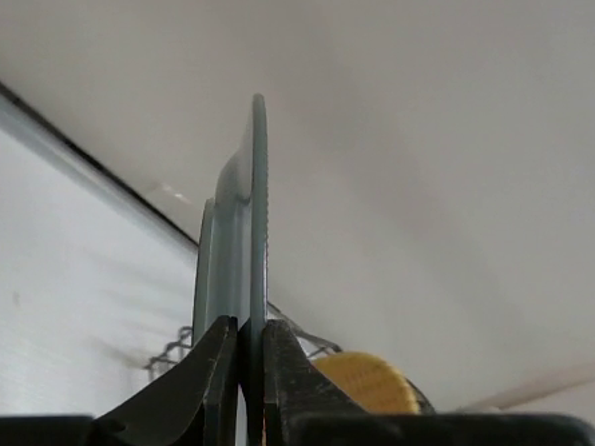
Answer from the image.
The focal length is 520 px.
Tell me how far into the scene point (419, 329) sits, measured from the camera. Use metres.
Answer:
About 0.836 m
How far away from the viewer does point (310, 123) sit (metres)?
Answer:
About 0.550 m
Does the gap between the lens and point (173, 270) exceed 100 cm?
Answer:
No
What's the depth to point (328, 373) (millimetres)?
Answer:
About 493 mm
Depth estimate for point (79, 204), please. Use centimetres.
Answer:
About 51.9 cm
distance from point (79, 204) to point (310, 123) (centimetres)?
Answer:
About 24.9 cm
